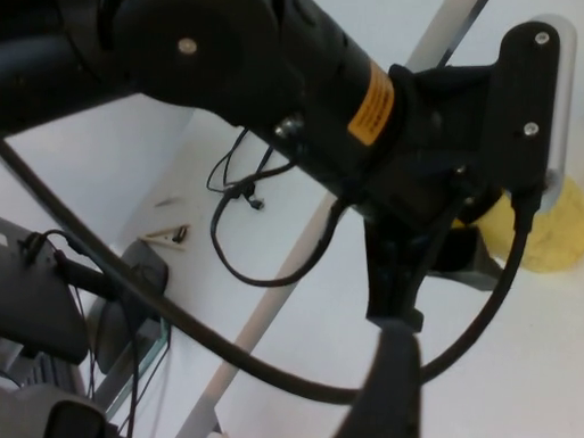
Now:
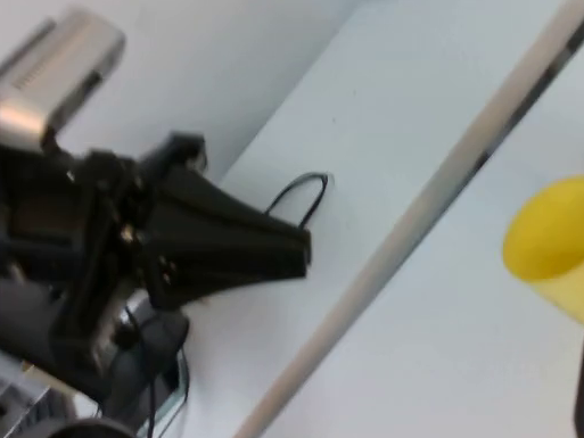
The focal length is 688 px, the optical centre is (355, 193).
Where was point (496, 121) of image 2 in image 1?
[442, 36]
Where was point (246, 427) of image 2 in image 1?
[223, 372]
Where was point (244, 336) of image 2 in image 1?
[216, 281]
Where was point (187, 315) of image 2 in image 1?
[165, 261]
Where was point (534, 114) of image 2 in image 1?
[474, 29]
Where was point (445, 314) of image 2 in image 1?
hidden
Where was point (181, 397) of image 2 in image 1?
[164, 345]
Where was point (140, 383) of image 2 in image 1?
[127, 335]
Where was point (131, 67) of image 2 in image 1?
hidden
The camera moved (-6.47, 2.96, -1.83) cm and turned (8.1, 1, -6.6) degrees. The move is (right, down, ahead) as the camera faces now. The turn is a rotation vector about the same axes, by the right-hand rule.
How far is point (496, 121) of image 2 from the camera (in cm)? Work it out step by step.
In image 1: (442, 36)
Lens distortion: small
Without the rotation = (442, 36) rotated by (-8.1, -1, 6.6) degrees = (440, 146)
Disparity in x = 440 - 496 = -56 px
Pixels from centre = 440 - 355 = 85 px
Depth = (focal length * move right - pixels from centre * move ahead) / disparity = (688 * (-6.47) - 85 * (-1.83)) / (-56) = (-4451.36 - (-155.55)) / (-56) = -4295.81 / (-56) = 76.7 cm
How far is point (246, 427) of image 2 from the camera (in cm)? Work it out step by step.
In image 1: (223, 372)
Lens distortion: small
Without the rotation = (223, 372) rotated by (-8.1, -1, 6.6) degrees = (177, 463)
Disparity in x = 177 - 246 = -69 px
Pixels from centre = 177 - 355 = -178 px
Depth = (focal length * move right - pixels from centre * move ahead) / disparity = (688 * (-6.47) - (-178) * (-1.83)) / (-69) = (-4451.36 - 325.74) / (-69) = -4777.1 / (-69) = 69.2 cm
